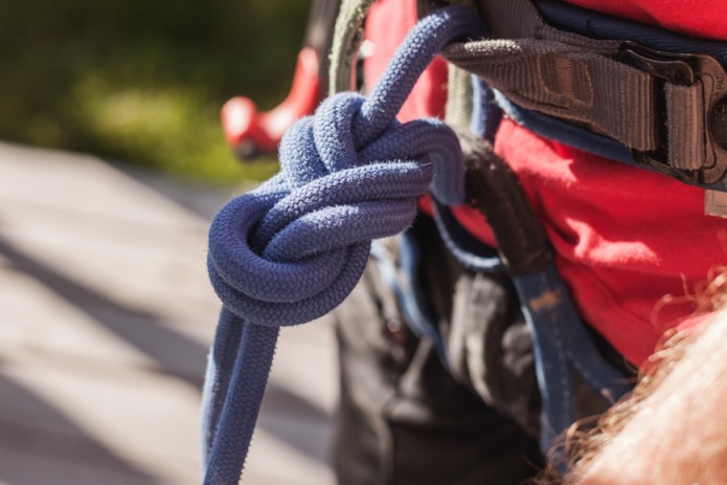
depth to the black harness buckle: 70.0cm.
